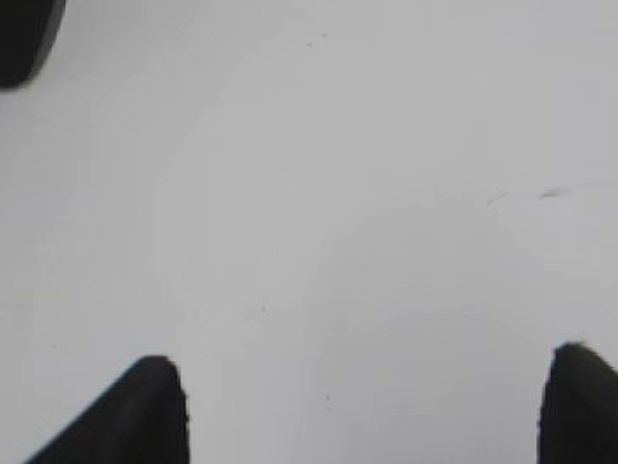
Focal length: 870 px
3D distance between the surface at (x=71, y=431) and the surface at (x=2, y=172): 0.338 m
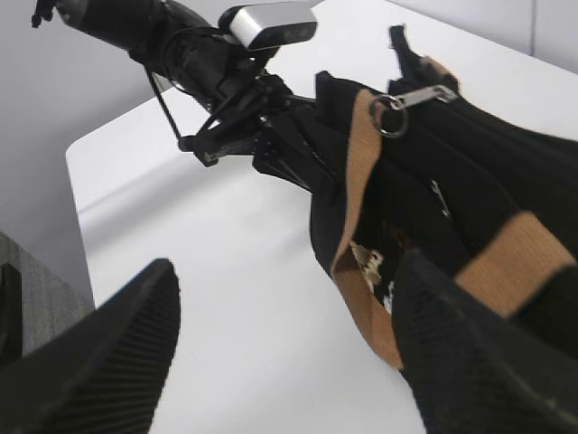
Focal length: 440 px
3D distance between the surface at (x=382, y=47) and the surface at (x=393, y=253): 0.412 m
